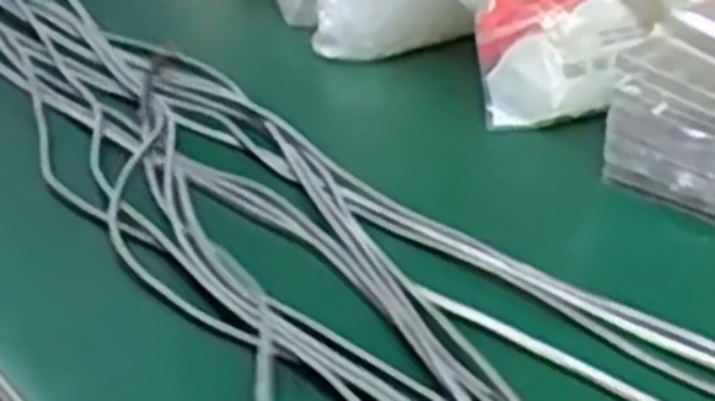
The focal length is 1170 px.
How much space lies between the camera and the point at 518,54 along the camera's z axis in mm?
1007

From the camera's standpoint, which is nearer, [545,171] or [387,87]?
[545,171]

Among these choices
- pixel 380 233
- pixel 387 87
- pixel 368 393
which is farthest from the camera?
pixel 387 87

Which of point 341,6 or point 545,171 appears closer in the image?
point 545,171

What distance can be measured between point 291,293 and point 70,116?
1.235 feet

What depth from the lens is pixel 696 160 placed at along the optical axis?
2.754 feet

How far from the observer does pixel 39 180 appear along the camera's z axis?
969 mm

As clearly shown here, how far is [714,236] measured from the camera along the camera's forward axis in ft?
2.708

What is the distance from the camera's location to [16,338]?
865 mm

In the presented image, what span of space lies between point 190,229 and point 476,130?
0.996ft

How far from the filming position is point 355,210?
0.870 metres

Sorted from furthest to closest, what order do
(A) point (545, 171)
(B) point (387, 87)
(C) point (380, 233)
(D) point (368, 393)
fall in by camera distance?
(B) point (387, 87) > (A) point (545, 171) > (C) point (380, 233) > (D) point (368, 393)

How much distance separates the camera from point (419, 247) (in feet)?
2.656

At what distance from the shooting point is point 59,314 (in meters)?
0.881

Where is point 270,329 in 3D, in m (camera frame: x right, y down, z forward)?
(-0.052, 0.077, 0.706)

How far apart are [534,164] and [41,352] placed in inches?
16.51

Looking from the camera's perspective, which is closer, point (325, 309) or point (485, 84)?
point (325, 309)

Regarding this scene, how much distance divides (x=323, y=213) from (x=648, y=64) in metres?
0.267

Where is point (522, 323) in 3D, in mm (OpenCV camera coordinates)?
(105, 78, 736)

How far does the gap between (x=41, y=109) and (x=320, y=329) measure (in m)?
0.455

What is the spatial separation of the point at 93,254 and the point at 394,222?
0.221 meters

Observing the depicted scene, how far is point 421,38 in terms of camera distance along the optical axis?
113.5 cm

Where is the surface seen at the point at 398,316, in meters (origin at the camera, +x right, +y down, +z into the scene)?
(0.025, 0.072, 0.726)
